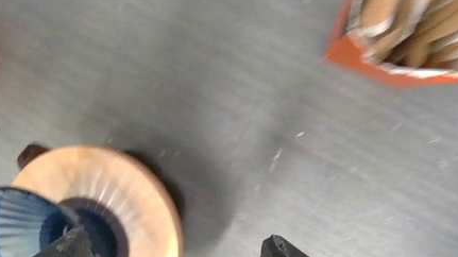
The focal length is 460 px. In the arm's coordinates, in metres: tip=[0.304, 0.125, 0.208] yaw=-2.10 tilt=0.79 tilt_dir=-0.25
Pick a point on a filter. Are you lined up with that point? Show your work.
Filter: at (9, 224)
Where the gripper would land if lowered vertically: (250, 181)
Offset right in the image ≈ -0.120 m
Offset up in the image ≈ -0.016 m
Image right, in the arm's axes = (cos(yaw), sin(yaw)) = (cos(-2.10), sin(-2.10)) = (-0.505, -0.863)
Image up, in the arm's axes = (-sin(yaw), cos(yaw)) = (0.863, -0.505)
Move = offset right · image right + offset up · image up = -0.120 · (-0.505, -0.863) + (-0.016) · (0.863, -0.505) = (0.047, 0.112) m
Target = tip + move = (0.304, 0.125) + (0.047, 0.112) = (0.351, 0.237) m
Distance to move = √(0.047² + 0.112²) = 0.121 m
Lined up (within 0.02 m)? 0.121 ≥ 0.02, so no
